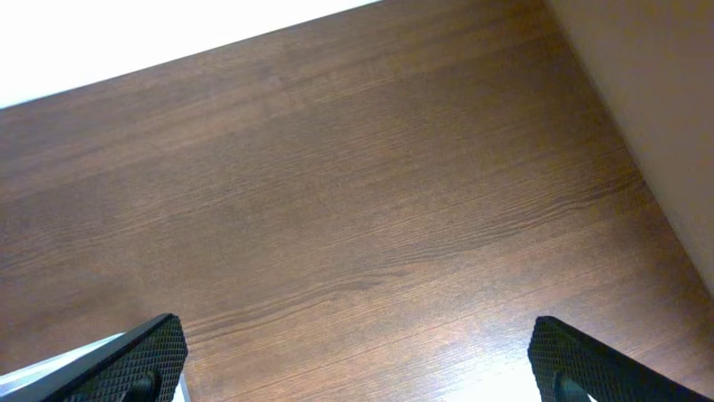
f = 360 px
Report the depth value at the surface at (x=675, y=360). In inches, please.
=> 18.0in
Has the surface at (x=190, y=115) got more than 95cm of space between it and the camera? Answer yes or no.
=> No
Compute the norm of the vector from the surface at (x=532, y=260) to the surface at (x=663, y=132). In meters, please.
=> 0.242m
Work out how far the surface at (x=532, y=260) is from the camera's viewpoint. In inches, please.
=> 19.2in
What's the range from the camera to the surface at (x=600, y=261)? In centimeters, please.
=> 48.8cm
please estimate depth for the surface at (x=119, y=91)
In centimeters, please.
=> 54.5cm
